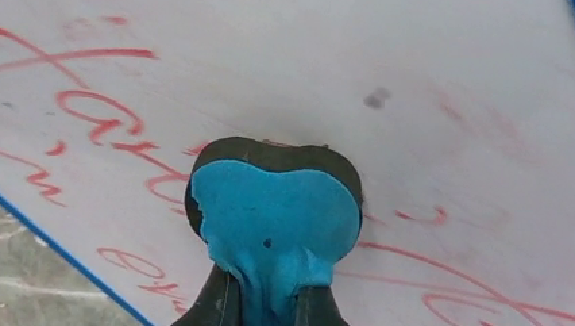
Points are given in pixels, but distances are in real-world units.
A straight line from pixel [493, 223] to pixel [173, 259] would be 10.6 cm long.
A straight line from pixel [212, 290] to pixel [209, 48] would be 5.0 cm long.
A straight line from pixel [253, 292] to pixel [23, 6] would be 8.2 cm long.
From the viewpoint of this photo, pixel [493, 223] is 13.1 cm away.
In camera coordinates, pixel [212, 290] has a depth of 12.3 cm.
Pixel [209, 48] sits 12.3 cm from the camera.
Pixel [60, 2] lies at roughly 13.0 cm from the camera.
The range from the camera to pixel [23, 6] is 13.5 cm.
